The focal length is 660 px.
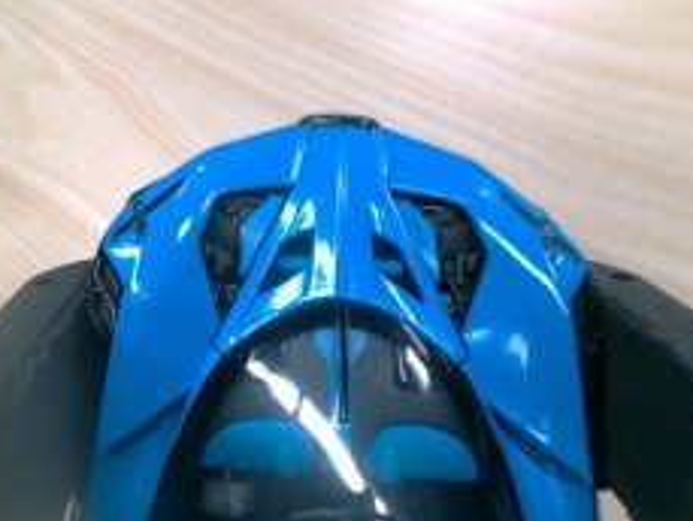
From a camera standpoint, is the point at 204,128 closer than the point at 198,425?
No

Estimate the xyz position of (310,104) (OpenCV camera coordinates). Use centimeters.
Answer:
(-1.1, -4.5, 19.1)

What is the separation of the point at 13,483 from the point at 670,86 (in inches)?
6.97

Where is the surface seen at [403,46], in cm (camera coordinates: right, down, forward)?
(1.7, -6.4, 19.9)

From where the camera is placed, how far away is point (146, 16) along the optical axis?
225 millimetres

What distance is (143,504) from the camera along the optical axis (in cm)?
6.8

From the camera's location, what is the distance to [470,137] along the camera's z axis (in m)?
0.18

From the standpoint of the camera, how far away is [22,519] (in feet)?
0.20

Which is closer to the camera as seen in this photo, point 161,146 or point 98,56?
point 161,146

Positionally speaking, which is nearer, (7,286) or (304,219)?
(304,219)

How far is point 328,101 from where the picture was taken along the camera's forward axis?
19.0cm

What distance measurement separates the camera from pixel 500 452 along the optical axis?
7.1 cm

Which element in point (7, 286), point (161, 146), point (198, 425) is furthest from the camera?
point (161, 146)

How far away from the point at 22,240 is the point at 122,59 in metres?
0.07

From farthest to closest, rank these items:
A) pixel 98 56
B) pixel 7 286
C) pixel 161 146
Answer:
pixel 98 56 → pixel 161 146 → pixel 7 286

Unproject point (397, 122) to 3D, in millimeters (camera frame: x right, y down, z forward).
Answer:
(13, -38, 183)

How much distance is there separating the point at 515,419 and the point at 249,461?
1.13 inches

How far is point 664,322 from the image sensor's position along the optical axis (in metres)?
0.08

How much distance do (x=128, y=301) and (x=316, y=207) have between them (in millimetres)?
24

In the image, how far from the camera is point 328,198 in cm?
7.7

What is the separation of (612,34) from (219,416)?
17.0 cm

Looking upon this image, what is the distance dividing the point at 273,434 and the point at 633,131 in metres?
0.14

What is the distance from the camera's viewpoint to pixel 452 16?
20.4 cm
